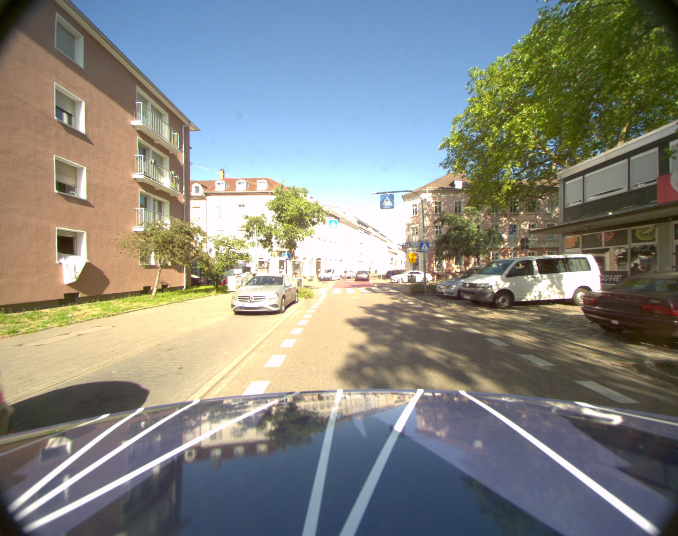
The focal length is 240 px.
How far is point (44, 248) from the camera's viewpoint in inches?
347

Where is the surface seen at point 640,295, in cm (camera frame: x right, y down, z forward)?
(607, 50, 482)

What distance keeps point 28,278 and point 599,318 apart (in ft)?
55.5

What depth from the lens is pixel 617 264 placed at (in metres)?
14.0

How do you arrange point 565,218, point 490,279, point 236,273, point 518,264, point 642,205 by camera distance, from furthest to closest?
point 236,273 > point 565,218 > point 642,205 > point 518,264 > point 490,279

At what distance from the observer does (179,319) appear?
808 centimetres

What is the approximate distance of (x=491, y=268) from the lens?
9.65m

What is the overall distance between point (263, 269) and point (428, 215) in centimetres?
2366

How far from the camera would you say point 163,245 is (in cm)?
1242

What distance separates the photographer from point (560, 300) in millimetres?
10200

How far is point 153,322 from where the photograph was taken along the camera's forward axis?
299 inches

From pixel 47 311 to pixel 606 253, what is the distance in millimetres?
27998

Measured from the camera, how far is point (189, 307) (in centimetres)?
1043

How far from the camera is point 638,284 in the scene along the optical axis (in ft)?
16.3

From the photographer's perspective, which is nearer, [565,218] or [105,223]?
[105,223]

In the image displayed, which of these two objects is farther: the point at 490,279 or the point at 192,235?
the point at 192,235

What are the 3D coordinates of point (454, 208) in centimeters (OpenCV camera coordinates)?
(1551, -842, 3224)

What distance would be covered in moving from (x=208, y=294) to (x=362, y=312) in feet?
34.1

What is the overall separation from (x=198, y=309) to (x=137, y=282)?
5759 millimetres

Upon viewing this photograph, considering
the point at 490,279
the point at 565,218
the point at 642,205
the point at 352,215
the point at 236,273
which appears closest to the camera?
the point at 490,279

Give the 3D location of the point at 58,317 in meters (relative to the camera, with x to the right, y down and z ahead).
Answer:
(-9.10, 1.51, 7.70)

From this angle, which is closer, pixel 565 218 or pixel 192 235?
pixel 192 235

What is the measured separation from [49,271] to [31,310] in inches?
57.2
